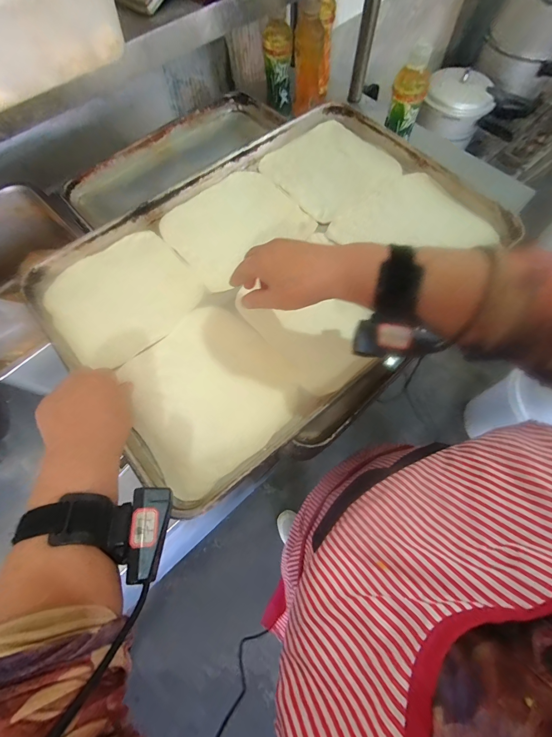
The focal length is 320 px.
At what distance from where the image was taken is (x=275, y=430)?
1.213 feet

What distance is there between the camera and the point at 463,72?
1.232m

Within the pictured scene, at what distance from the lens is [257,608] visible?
1.127 metres

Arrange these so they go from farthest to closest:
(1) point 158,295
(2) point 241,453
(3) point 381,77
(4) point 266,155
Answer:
(3) point 381,77, (4) point 266,155, (1) point 158,295, (2) point 241,453

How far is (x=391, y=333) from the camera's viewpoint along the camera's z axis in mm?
289

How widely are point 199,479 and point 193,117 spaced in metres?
0.653

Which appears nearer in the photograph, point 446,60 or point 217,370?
point 217,370

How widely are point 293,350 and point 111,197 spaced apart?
1.405 ft

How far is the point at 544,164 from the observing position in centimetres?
184.3

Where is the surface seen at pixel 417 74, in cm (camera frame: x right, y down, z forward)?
(27.6, -57.3, 62.0)

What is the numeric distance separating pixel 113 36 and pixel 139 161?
0.542ft

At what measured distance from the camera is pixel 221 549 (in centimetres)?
118.8

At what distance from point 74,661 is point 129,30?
797 millimetres

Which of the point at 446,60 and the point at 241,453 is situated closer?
the point at 241,453

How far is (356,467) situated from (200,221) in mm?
432

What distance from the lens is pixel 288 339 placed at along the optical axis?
40.6 cm

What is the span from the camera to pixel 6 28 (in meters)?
0.349

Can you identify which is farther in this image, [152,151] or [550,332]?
[152,151]

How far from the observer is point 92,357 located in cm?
40.5

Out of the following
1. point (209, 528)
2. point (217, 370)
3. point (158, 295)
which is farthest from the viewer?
point (209, 528)

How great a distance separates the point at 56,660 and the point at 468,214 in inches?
26.35

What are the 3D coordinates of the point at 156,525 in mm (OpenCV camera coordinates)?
(-99, 129, 263)

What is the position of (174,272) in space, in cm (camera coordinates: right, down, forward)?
(-14.6, -13.7, 45.5)
